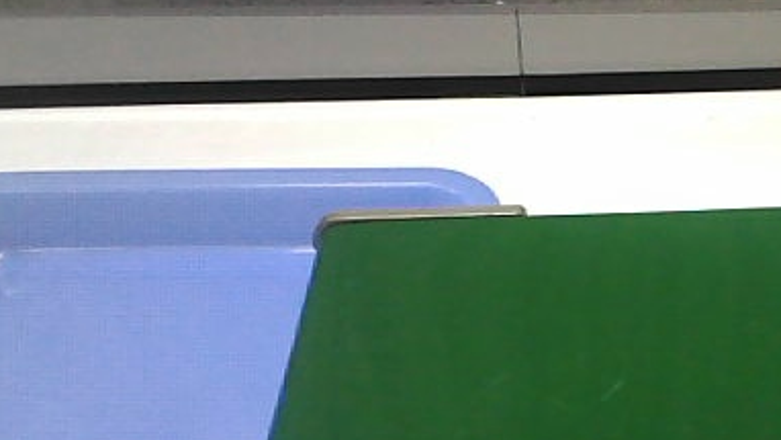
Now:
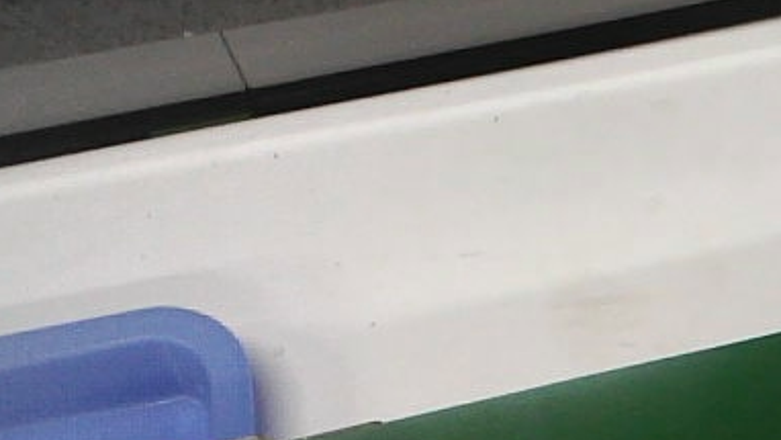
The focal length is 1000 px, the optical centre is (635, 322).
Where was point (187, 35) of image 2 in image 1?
[497, 4]
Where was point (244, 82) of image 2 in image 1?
[520, 67]
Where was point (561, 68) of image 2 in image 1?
[768, 92]
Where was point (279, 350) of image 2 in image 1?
hidden
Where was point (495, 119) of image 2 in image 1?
[710, 115]
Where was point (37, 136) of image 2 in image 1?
[356, 82]
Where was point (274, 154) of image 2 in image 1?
[533, 115]
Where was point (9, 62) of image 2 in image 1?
[367, 1]
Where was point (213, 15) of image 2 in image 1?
out of view
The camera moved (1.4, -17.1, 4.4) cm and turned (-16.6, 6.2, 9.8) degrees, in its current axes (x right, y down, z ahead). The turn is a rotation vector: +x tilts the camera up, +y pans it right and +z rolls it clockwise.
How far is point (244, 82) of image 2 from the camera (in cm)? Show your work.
In image 1: (520, 67)
Lens distortion: small
Without the rotation = (520, 67) rotated by (16.6, -6.2, -9.8) degrees = (310, -247)
Shift in y = -247 - 82 = -329 px
Pixels from centre = -247 - 322 = -569 px
Depth = (focal length · move down - pixels from centre · move ahead) / shift = (1000 · (-17.1) - (-569) · 4.4) / (-329) = (-17100 - (-2503.6)) / (-329) = -14596.4 / (-329) = 44.4 cm
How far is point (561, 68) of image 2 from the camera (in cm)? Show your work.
In image 1: (768, 92)
Lens distortion: small
Without the rotation = (768, 92) rotated by (16.6, -6.2, -9.8) degrees = (596, -254)
Shift in y = -254 - 68 = -322 px
Pixels from centre = -254 - 322 = -576 px
Depth = (focal length · move down - pixels from centre · move ahead) / shift = (1000 · (-17.1) - (-576) · 4.4) / (-322) = (-17100 - (-2534.4)) / (-322) = -14565.6 / (-322) = 45.2 cm
